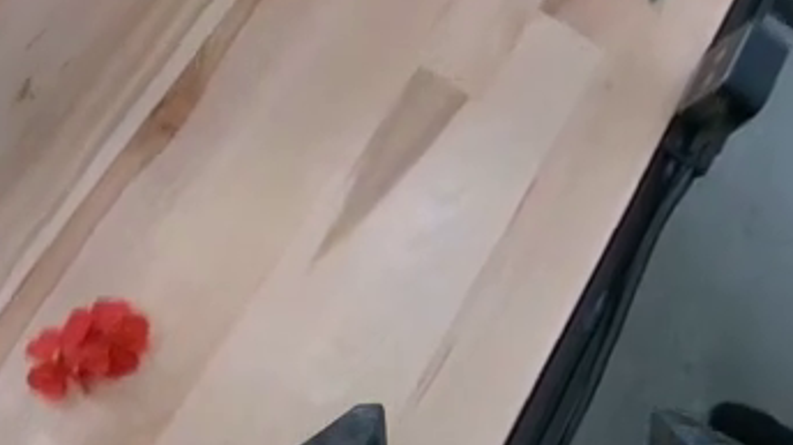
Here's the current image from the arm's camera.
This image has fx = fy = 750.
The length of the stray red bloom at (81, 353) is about 5.2 centimetres.
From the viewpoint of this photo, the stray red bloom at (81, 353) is 32.0 centimetres away.
